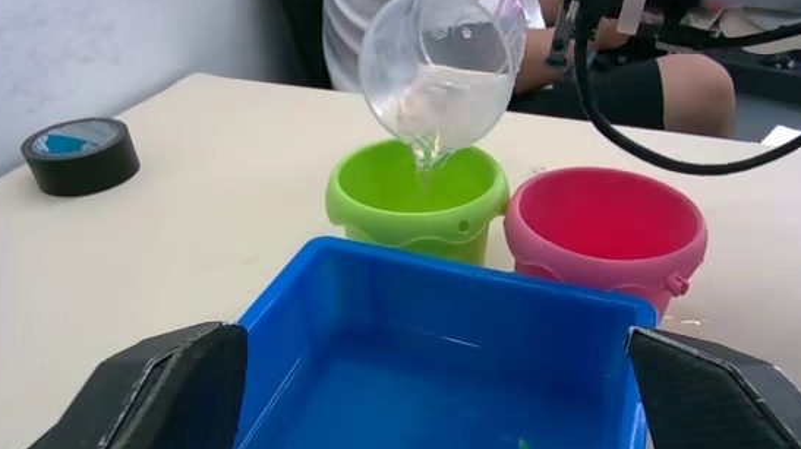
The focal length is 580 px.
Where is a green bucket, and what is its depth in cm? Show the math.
Position in the image: (362, 183)
Opposite edges: (331, 176), (502, 212)
Size in pixels = √((502 - 331)² + (212 - 176)²) = 175 px
Real size ≈ 10.9 cm
Distance = focal length × real size / size in pixels = 580 × 10.9 / 175 = 36.1 cm
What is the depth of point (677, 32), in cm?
29.9
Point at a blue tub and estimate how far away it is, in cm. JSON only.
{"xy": [401, 369], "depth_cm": 34.6}
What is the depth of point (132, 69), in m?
0.737
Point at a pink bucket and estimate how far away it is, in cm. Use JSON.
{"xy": [587, 227], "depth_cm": 38.8}
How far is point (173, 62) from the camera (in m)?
0.795
